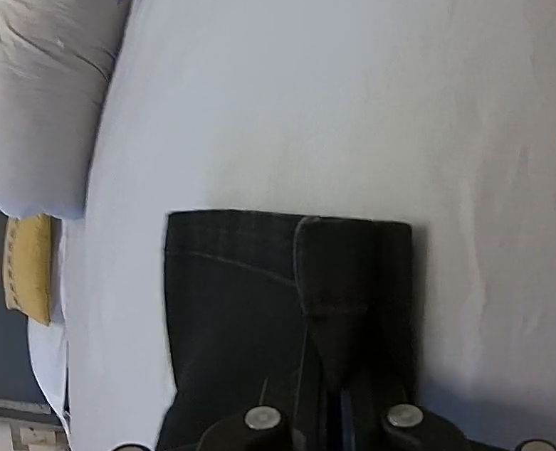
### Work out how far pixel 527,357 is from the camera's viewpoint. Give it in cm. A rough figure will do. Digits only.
10

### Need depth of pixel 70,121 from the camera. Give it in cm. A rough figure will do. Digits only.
91

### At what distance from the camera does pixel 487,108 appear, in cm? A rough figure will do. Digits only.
12

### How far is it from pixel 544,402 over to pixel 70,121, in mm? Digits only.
1034

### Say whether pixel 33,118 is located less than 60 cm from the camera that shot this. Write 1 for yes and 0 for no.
0

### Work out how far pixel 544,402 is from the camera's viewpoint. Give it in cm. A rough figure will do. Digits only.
9

